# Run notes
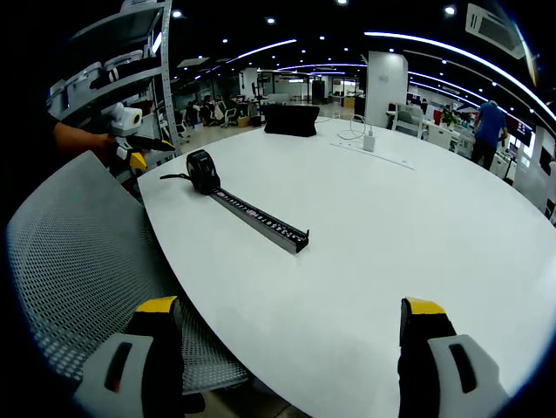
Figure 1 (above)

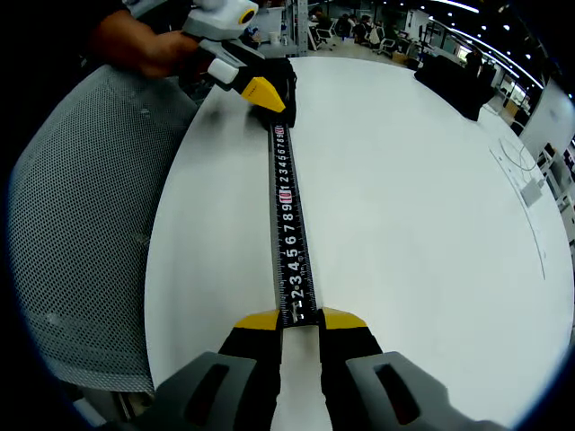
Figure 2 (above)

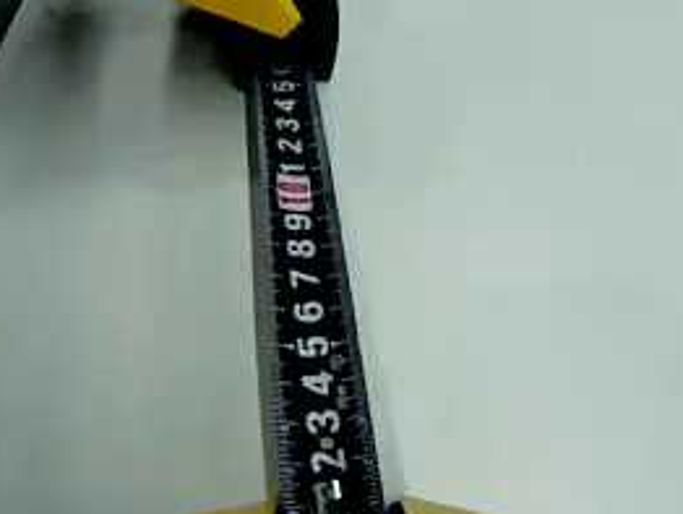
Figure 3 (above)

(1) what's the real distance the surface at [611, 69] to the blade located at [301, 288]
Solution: 16.6 cm
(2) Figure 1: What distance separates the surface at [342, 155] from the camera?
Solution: 50.5 cm
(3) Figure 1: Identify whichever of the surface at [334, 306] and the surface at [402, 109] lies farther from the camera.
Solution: The surface at [402, 109]
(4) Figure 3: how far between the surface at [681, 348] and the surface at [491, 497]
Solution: 7.5 cm
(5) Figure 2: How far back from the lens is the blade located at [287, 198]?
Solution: 16.0 cm
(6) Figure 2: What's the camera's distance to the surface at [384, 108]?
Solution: 25.3 cm
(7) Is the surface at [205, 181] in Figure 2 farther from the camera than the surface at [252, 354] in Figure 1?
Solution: Yes
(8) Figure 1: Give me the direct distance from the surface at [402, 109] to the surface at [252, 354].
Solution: 341.8 cm
